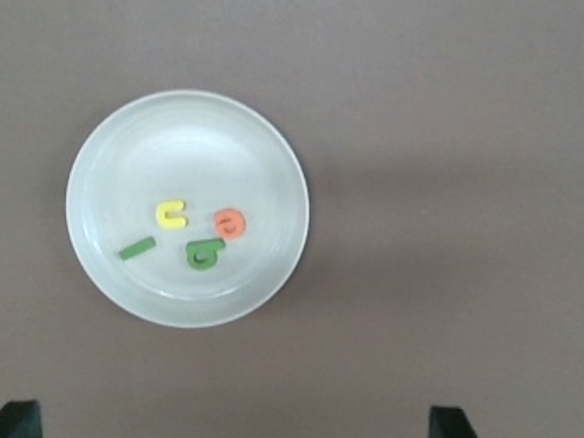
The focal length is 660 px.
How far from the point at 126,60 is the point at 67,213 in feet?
0.44

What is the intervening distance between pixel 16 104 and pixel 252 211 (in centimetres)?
21.7

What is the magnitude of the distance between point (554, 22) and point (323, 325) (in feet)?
1.04

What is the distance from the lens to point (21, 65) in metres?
0.53

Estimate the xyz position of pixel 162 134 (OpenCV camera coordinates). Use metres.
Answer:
(-0.108, -0.070, 0.541)

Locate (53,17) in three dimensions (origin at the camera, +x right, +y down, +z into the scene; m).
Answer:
(-0.195, -0.165, 0.525)

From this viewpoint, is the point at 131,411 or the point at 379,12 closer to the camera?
the point at 379,12

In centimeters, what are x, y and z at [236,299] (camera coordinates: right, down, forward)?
(-4.7, 6.8, 56.2)

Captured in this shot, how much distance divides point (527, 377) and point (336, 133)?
0.28 m

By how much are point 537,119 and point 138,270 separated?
14.15 inches

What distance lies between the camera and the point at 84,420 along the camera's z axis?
604 millimetres

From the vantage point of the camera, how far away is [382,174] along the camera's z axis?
1.819ft

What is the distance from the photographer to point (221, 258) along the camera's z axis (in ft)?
1.85

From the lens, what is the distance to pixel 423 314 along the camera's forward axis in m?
0.58

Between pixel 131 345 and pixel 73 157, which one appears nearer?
pixel 73 157

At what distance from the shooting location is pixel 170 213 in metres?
0.55

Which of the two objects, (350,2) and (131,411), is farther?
(131,411)

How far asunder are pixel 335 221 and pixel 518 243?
0.16m

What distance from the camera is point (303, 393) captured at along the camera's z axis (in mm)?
597

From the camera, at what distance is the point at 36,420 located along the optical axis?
0.496 ft

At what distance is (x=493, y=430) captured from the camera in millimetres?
604
